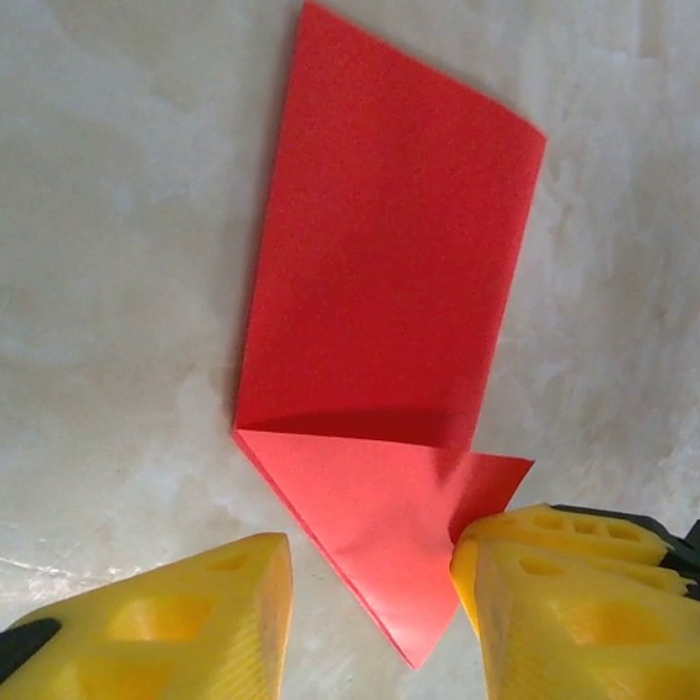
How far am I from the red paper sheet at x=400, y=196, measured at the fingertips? 0.098 m.
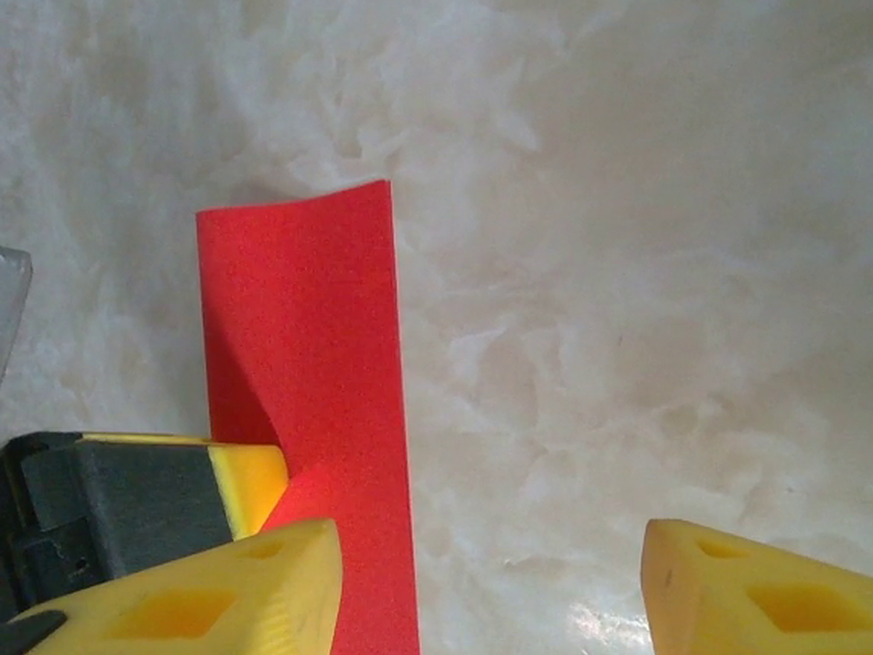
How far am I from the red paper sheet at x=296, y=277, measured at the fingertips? 0.156 m.
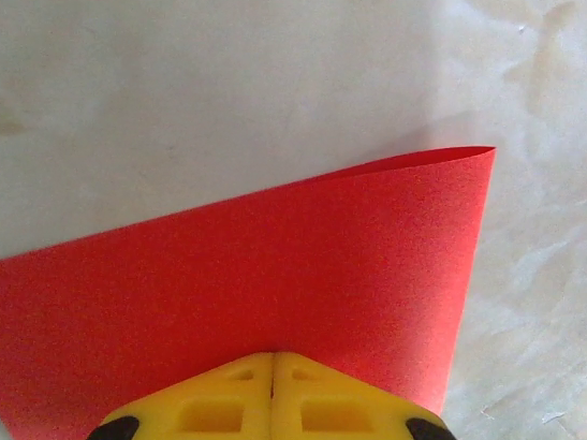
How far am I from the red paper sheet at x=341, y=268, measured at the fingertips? 0.029 m.
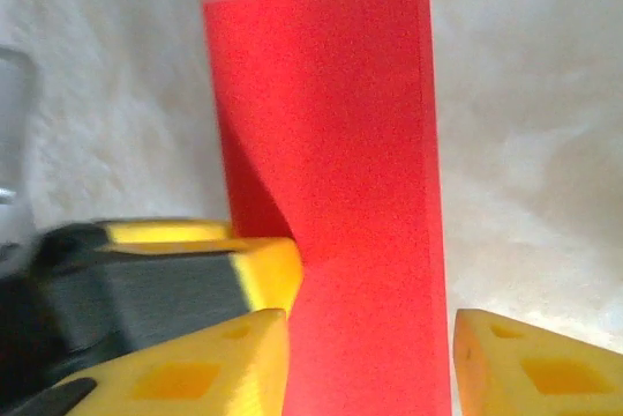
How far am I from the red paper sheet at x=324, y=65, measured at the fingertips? 0.091 m.
